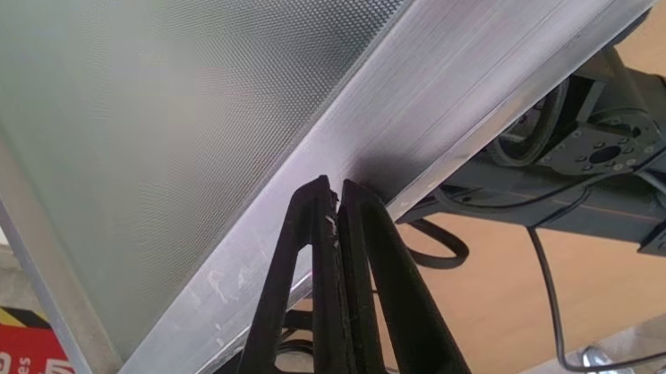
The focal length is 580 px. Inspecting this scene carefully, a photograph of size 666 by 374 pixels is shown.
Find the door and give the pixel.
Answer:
(140, 75)

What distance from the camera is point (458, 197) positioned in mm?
362

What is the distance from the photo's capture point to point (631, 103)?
363 millimetres

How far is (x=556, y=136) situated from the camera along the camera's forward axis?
34.0 cm

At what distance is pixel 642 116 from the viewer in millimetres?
366

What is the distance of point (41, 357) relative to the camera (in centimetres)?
119.1

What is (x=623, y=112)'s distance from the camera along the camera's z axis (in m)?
0.359

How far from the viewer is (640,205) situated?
0.431 m
